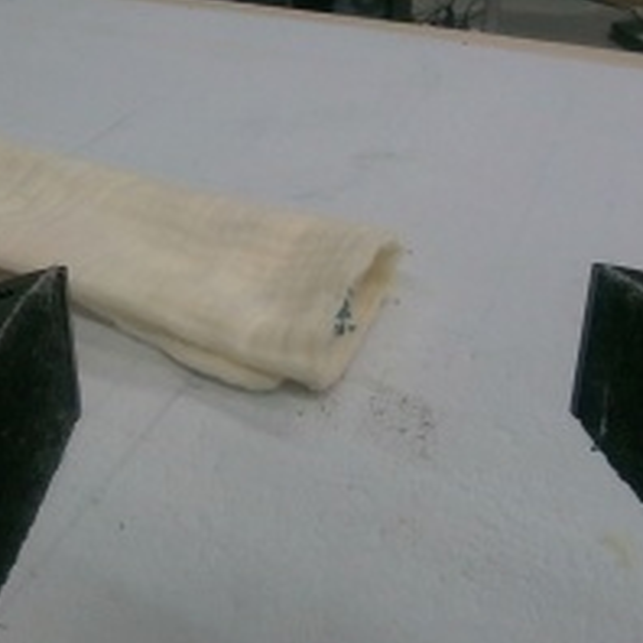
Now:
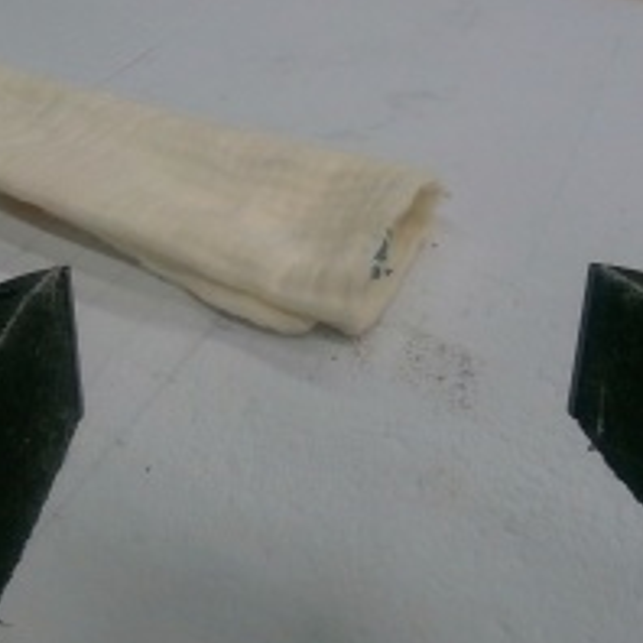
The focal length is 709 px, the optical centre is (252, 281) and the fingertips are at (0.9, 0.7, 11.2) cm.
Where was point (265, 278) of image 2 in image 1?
[234, 337]
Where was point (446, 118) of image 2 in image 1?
[408, 178]
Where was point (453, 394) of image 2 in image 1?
[414, 445]
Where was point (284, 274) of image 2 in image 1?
[251, 333]
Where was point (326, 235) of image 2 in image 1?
[292, 295]
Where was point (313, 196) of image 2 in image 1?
[280, 257]
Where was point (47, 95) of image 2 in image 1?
[26, 164]
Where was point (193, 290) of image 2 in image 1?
[166, 350]
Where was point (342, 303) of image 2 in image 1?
[307, 360]
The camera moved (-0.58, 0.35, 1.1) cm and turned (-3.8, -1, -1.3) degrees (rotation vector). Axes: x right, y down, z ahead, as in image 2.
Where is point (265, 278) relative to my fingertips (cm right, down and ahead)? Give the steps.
Same point in image 1: (234, 337)
Lens distortion: small
Corrected for the turn = (234, 337) rotated by (3.8, 1, 1.3) degrees = (246, 290)
Parallax in x = 246 - 265 = -19 px
Pixels from centre = 246 - 252 = -6 px
Depth = (focal length * move right - pixels from centre * move ahead) / parallax = (709 * (-0.58) - (-6) * 1.1) / (-19) = (-411.22 - (-6.6)) / (-19) = -404.62 / (-19) = 21.3 cm
Right of the camera = (x - centre x) * depth / focal length = (265 - 252) * 21.3 / 709 = 0.4 cm
Down from the camera = (y - centre y) * depth / focal length = (278 - 281) * 21.3 / 709 = -0.1 cm
Offset = (right, down, depth) - fingertips = (0.4, -0.1, 21.3) - (0.9, 0.7, 11.2) = (-0.5, -0.8, 10.1) cm
Between the fingers? no
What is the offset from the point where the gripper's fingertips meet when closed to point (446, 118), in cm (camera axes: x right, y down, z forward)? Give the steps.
Same point in image 1: (408, 178)
Lens distortion: small
Corrected for the turn = (408, 178) rotated by (3.8, 1, 1.3) degrees = (426, 133)
Parallax in x = 426 - 446 = -20 px
Pixels from centre = 426 - 252 = 174 px
Depth = (focal length * move right - pixels from centre * move ahead) / parallax = (709 * (-0.58) - 174 * 1.1) / (-20) = (-411.22 - 191.4) / (-20) = -602.62 / (-20) = 30.1 cm
Right of the camera = (x - centre x) * depth / focal length = (446 - 252) * 30.1 / 709 = 8.2 cm
Down from the camera = (y - centre y) * depth / focal length = (118 - 281) * 30.1 / 709 = -6.9 cm
Offset = (right, down, depth) - fingertips = (8.2, -6.9, 30.1) - (0.9, 0.7, 11.2) = (7.3, -7.6, 18.9) cm
Between the fingers? no
